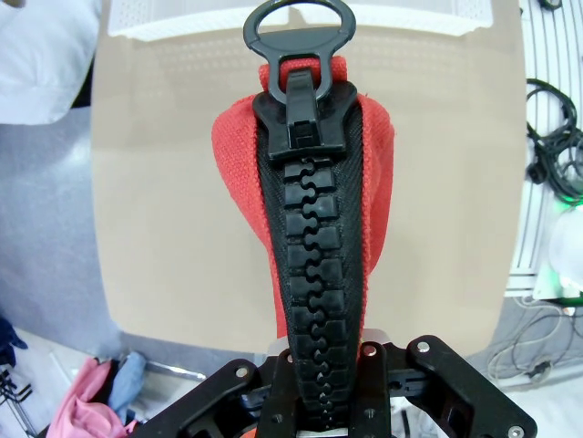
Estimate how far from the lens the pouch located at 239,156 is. 10.0 centimeters
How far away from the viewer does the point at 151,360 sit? 162.4 centimeters
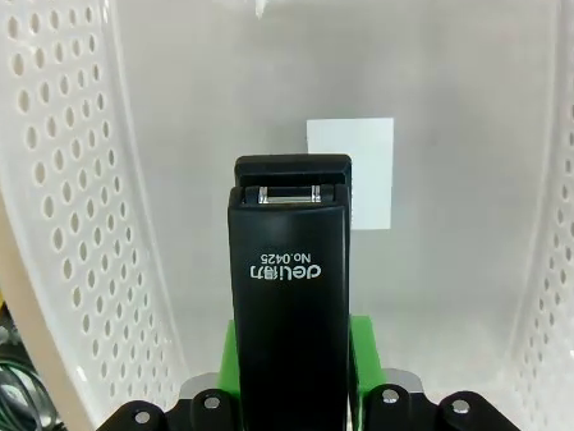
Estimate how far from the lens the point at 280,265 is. 9.9 centimeters
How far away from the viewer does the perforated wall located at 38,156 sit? 13.7 centimeters
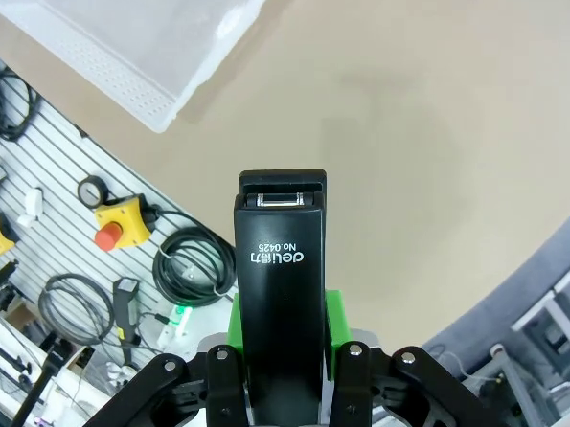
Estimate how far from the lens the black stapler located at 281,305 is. 10.1 centimeters
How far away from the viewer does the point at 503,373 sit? 160.2 centimeters
